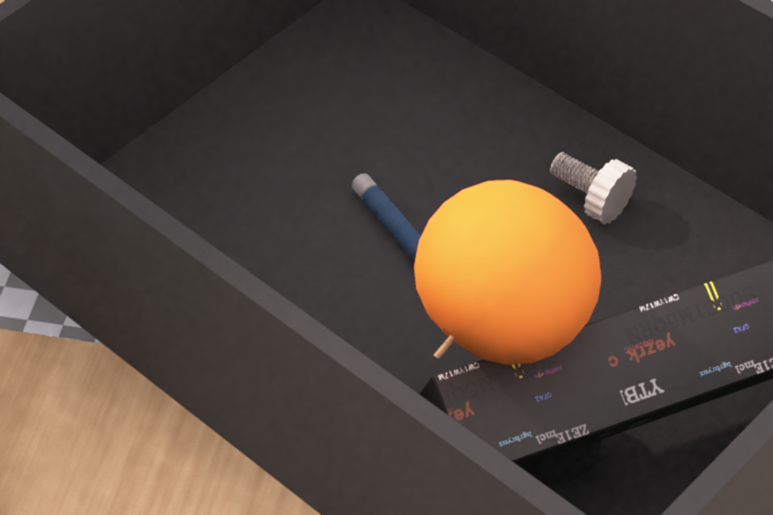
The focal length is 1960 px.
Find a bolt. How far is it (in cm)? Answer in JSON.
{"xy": [598, 185], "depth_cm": 88.7}
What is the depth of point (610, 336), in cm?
77.5
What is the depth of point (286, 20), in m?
1.00
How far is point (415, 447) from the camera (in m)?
0.71
